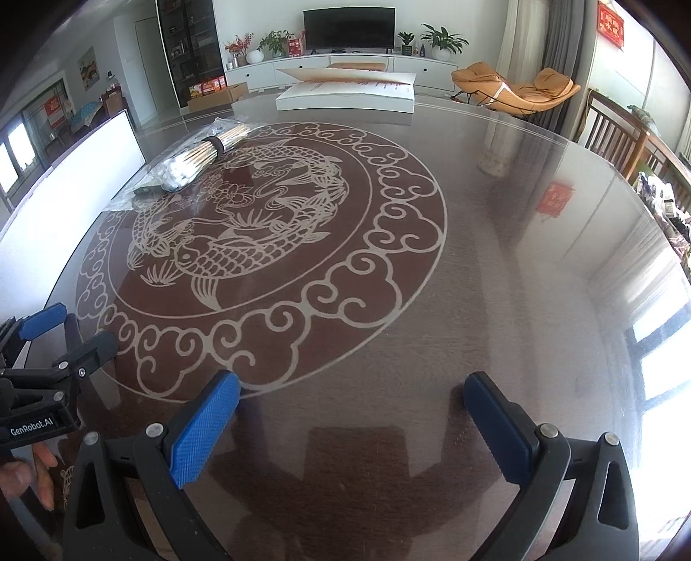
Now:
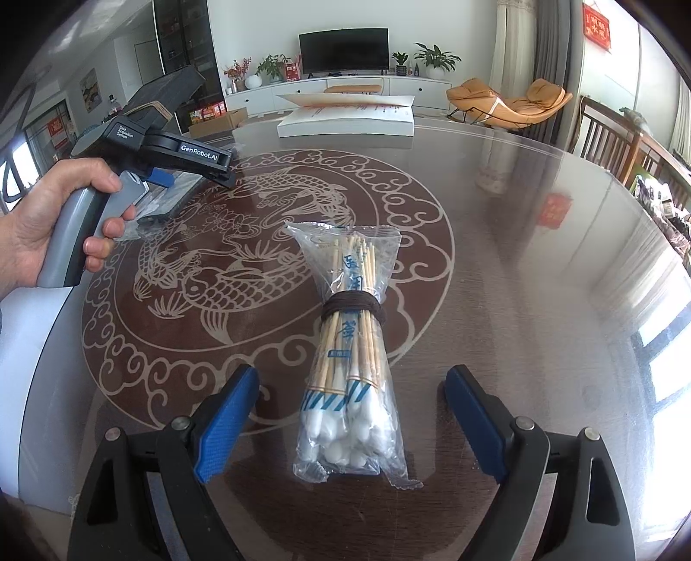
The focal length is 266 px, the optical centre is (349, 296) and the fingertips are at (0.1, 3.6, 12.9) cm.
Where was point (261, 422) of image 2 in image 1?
[248, 388]
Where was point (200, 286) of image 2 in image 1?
[192, 254]
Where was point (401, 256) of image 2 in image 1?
[393, 228]
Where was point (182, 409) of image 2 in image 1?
[169, 375]
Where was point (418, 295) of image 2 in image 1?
[407, 266]
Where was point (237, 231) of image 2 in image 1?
[230, 201]
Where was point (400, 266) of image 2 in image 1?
[390, 237]
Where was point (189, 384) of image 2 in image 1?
[178, 350]
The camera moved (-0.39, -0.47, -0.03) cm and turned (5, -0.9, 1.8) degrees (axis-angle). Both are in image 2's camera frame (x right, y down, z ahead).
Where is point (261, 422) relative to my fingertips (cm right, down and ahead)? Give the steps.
In image 1: (248, 388)
Lens distortion: too large to triangulate
Estimated depth ~ 11.1 cm
Right of the camera ~ -4.2 cm
Down from the camera ~ 6.0 cm
Offset = (right, down, depth) - fingertips = (-4.2, 6.0, 11.1) - (0.1, 3.6, 12.9) = (-4.3, 2.4, -1.8) cm
Between the fingers? maybe
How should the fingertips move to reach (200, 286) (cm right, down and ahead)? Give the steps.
In image 1: (192, 254)
Lens distortion: too large to triangulate
Estimated depth ~ 16.6 cm
Right of the camera ~ -10.5 cm
Down from the camera ~ -0.7 cm
Offset = (right, down, depth) - fingertips = (-10.5, -0.7, 16.6) - (0.1, 3.6, 12.9) = (-10.6, -4.3, 3.7) cm
Between the fingers? no
